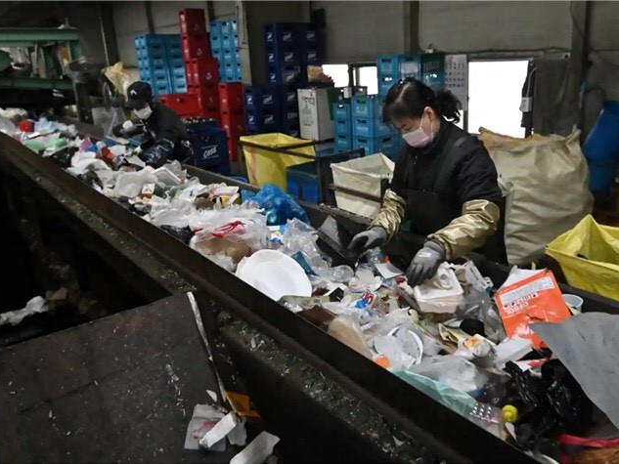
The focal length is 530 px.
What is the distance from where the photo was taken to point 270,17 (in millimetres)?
7291

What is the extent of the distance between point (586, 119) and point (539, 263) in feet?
6.60

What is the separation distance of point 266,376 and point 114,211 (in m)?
1.51

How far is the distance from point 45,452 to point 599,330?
125 centimetres

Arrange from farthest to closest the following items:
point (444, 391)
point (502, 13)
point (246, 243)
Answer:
point (502, 13), point (246, 243), point (444, 391)

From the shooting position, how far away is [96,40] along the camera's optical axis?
1289 cm

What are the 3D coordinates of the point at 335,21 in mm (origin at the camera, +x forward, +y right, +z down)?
(7263, 359, -2878)

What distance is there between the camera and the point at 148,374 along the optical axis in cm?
137

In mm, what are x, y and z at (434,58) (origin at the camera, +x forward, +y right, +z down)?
(5680, 1331, -1851)

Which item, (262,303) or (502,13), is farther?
(502,13)

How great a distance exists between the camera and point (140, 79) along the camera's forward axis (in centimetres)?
1010

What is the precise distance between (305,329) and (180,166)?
2499 millimetres

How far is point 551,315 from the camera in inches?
60.4

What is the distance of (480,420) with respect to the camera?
3.67 feet

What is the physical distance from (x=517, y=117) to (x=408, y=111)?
3737mm

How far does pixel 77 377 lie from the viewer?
1.30 m

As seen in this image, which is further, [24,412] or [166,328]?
[166,328]

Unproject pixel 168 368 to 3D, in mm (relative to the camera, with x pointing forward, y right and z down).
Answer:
(1403, -372, 362)

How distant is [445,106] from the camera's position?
2.20 metres

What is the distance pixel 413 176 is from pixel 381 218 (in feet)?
0.86

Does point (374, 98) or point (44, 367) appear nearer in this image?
point (44, 367)

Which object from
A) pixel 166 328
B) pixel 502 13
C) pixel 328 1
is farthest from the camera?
pixel 328 1

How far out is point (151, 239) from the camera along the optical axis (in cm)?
221
